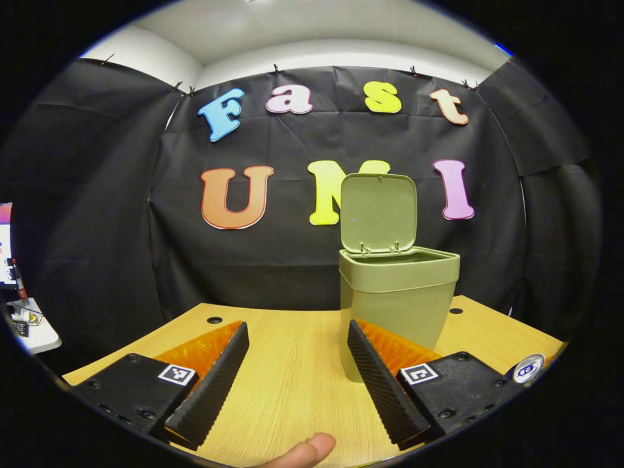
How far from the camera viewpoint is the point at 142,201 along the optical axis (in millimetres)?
638

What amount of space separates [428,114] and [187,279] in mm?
1382

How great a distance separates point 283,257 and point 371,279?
0.519m

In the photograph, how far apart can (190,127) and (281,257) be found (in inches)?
32.20

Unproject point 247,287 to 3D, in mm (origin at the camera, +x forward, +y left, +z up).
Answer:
(723, 240, -227)

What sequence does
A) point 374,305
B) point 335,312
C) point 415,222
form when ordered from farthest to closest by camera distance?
point 335,312 > point 415,222 > point 374,305

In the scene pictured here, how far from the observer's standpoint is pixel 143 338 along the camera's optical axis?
1.126ft

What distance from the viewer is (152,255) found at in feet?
2.177

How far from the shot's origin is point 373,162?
78.1 cm

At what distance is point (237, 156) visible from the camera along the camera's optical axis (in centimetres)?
75.7

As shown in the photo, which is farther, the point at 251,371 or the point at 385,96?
the point at 385,96

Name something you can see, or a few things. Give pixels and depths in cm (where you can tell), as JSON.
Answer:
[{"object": "can", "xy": [528, 368]}, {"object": "bin", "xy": [398, 292], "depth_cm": 25.5}]

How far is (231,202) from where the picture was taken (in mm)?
739

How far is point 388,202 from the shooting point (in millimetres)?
424

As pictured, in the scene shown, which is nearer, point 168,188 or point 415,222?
point 415,222

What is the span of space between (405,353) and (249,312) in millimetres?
668

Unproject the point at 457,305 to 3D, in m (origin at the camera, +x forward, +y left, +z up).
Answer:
(0.589, -0.547, -0.292)

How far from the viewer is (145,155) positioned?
62.9cm
